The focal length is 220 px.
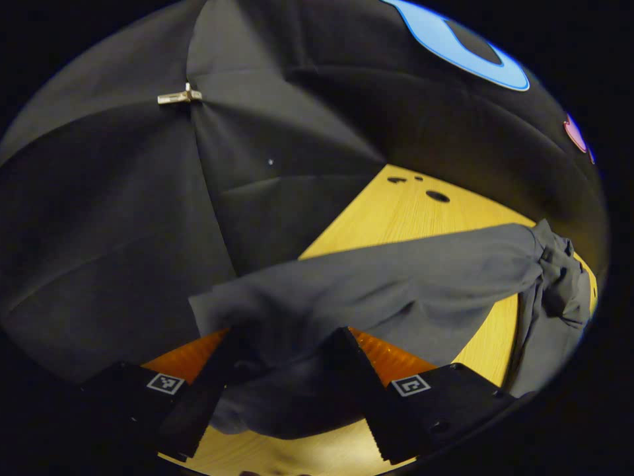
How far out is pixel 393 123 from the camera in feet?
1.308

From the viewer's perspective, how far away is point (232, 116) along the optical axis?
0.366 m

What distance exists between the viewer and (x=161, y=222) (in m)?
0.366

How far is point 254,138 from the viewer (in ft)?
1.369

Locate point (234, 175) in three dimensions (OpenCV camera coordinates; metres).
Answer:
(-0.185, -0.165, 0.439)

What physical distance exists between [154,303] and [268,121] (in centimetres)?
56.2

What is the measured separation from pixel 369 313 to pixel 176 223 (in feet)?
1.446

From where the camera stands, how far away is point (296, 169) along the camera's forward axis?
49.8 cm

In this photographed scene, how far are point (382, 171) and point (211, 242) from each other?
488mm

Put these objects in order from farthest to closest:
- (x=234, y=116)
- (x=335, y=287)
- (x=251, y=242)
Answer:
(x=251, y=242) > (x=234, y=116) > (x=335, y=287)

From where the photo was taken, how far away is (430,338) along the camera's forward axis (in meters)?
0.134

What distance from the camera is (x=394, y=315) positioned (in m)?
0.158

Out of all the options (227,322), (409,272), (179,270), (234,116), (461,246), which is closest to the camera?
(227,322)

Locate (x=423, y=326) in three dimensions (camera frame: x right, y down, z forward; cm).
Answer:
(9.1, 8.1, 14.5)

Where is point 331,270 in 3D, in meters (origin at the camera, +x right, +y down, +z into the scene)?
(0.013, 0.031, 0.179)

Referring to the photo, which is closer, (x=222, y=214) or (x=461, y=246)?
(x=461, y=246)

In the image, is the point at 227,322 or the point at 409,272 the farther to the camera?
the point at 409,272

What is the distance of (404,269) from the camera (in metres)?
0.193

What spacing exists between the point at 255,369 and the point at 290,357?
0.026m

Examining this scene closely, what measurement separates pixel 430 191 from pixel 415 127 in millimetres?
169

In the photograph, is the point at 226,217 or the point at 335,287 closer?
the point at 335,287

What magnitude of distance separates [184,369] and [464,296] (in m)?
0.228

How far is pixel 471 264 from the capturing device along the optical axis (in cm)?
19.9
